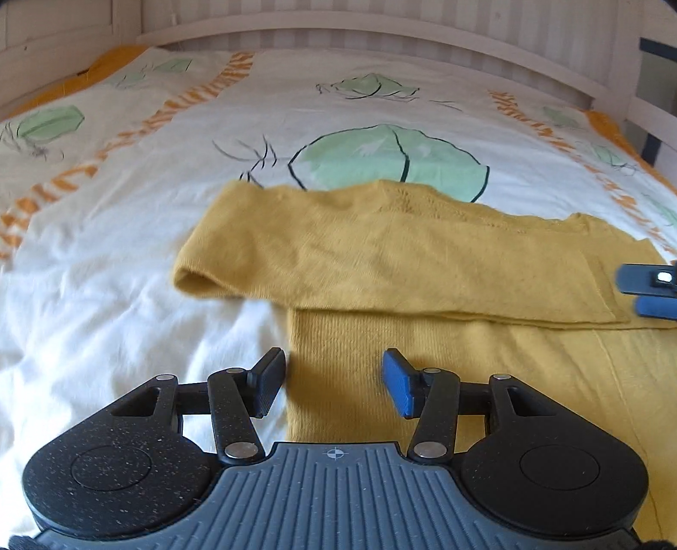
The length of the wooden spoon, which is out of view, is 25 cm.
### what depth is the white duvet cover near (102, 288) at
~174 mm

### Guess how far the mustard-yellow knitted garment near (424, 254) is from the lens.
~211 mm

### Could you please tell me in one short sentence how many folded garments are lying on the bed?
There is one folded garment on the bed.

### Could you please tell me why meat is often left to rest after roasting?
To help it keep its juices

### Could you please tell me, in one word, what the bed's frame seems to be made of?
Wood

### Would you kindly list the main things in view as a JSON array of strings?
["folded mustard-yellow garment", "white patterned bedding", "bed frame", "robot gripper"]

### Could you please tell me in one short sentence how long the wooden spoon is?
The wooden spoon is 25 cm long.

